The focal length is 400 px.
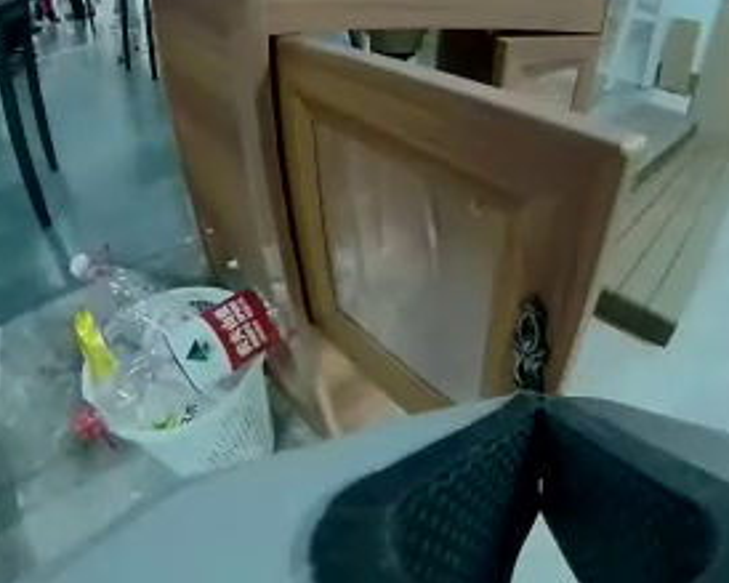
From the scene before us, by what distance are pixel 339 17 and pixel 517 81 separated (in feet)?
0.873

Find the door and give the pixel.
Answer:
(440,227)

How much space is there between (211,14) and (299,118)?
121 mm

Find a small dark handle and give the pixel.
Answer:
(528,344)

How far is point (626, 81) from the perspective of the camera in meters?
1.791

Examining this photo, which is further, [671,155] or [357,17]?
[671,155]

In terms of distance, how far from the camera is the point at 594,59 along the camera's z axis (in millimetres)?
499

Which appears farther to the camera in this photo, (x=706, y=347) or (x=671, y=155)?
(x=671, y=155)

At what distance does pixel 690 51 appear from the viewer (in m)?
1.513

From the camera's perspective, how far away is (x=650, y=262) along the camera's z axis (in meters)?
0.894

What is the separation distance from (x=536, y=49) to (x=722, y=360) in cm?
87.5

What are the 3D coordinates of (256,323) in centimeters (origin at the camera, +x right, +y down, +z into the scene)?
(-12.9, 3.9, 52.2)

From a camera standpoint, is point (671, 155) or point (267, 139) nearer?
point (267, 139)

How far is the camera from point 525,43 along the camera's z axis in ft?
1.289

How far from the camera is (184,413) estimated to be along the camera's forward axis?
1.582ft

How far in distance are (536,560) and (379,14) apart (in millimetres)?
783

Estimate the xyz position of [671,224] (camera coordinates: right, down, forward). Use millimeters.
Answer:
(956, -179, 1009)

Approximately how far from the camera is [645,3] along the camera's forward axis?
1422mm

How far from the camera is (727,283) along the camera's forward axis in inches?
35.27
